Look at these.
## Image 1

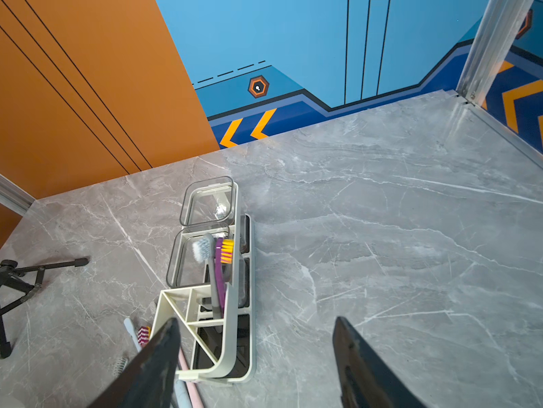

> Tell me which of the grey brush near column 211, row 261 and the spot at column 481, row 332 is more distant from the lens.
the spot at column 481, row 332
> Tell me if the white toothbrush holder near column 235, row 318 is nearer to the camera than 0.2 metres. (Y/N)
N
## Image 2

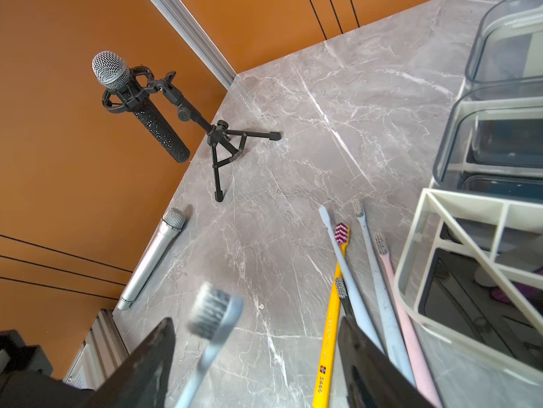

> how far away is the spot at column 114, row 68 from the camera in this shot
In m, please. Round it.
0.33 metres
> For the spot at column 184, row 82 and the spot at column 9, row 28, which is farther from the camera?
the spot at column 184, row 82
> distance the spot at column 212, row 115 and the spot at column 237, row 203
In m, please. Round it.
0.40 metres
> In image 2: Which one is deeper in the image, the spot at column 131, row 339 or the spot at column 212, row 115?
the spot at column 212, row 115
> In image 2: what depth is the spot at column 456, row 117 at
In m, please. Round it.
0.17 metres
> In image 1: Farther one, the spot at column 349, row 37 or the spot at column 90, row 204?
the spot at column 90, row 204
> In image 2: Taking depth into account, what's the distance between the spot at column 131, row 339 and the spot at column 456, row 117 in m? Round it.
0.58 metres
